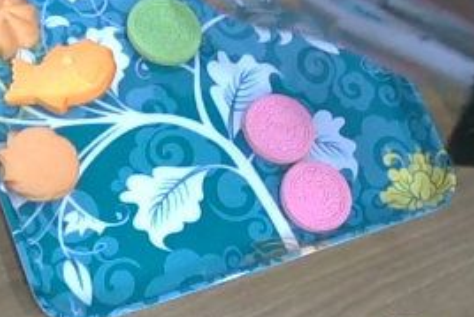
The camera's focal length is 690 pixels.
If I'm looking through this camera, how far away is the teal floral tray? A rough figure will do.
38 cm
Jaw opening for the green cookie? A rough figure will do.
4 cm
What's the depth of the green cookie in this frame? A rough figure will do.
40 cm
